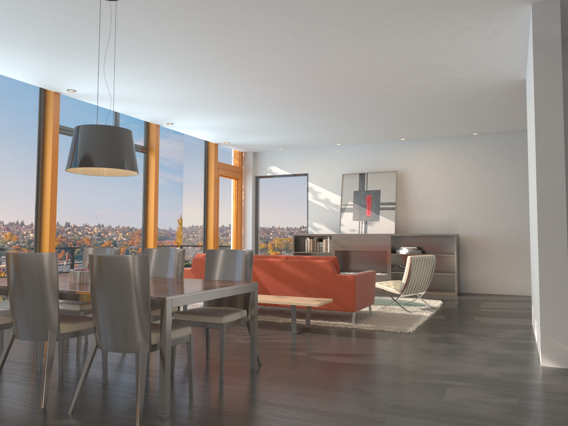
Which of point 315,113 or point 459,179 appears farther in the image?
point 459,179

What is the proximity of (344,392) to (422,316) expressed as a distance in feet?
11.3

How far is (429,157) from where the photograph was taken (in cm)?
1025

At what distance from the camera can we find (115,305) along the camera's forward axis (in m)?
2.89

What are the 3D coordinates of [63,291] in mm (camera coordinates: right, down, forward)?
(-1491, 560, 3327)

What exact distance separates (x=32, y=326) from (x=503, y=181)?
882 cm

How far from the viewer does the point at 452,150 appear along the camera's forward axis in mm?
10059

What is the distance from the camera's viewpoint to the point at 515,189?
9.53 m

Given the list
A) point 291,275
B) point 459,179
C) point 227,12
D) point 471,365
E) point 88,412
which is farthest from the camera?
point 459,179

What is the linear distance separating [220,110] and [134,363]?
4827 mm

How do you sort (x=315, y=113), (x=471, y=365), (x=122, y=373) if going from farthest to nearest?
(x=315, y=113), (x=471, y=365), (x=122, y=373)

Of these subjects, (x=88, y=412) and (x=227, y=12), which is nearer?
(x=88, y=412)

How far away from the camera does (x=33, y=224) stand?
6904mm

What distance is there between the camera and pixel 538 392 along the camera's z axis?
343cm

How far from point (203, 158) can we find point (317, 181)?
2.62 m

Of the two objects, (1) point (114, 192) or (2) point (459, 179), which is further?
(2) point (459, 179)

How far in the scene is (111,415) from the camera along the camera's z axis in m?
2.95

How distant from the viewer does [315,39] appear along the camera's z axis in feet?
16.9

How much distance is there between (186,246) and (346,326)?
5.07 meters

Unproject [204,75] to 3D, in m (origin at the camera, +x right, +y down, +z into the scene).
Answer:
(-1.01, -1.71, 6.31)

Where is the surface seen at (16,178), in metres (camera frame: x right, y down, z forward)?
(-3.64, -0.41, 6.69)

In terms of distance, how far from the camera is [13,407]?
3.09m

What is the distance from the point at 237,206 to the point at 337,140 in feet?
9.68
